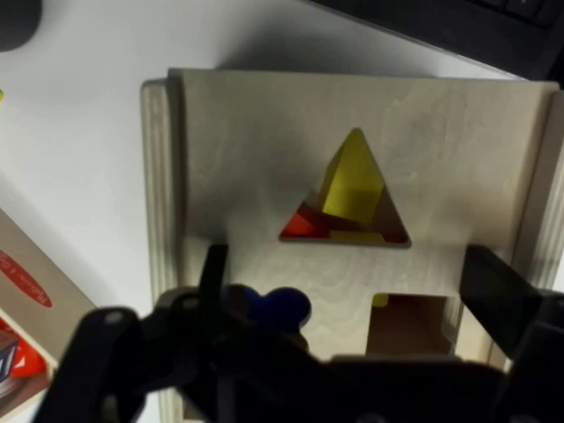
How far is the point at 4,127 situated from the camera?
0.271 metres

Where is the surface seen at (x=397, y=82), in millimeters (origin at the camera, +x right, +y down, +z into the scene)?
(38, -42, 144)

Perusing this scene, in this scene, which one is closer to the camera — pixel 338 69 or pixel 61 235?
pixel 338 69

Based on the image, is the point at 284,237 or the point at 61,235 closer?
the point at 284,237

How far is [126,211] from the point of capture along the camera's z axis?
0.290m

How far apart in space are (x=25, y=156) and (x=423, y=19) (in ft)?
0.854

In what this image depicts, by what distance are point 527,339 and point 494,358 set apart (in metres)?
0.085

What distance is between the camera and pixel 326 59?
0.848ft

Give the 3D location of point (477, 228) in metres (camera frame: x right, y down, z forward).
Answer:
(0.070, 0.006, 0.158)

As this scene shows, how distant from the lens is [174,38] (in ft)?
0.834

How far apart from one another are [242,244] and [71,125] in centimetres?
17.8

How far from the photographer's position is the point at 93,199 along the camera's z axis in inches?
11.32

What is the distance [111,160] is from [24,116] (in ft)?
0.196

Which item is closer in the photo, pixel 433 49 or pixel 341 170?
pixel 341 170

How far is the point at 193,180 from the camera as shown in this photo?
0.152 m

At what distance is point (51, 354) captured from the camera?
256mm

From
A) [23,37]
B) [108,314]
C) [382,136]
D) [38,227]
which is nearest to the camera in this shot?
[108,314]

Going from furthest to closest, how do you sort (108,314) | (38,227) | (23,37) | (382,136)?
(38,227) > (23,37) > (382,136) > (108,314)

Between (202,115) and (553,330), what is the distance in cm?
11.6

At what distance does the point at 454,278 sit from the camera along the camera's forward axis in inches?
6.44

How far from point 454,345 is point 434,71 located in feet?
0.536

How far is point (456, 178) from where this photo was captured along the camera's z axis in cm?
15.4

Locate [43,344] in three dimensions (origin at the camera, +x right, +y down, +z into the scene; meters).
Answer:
(-0.145, 0.081, 0.255)
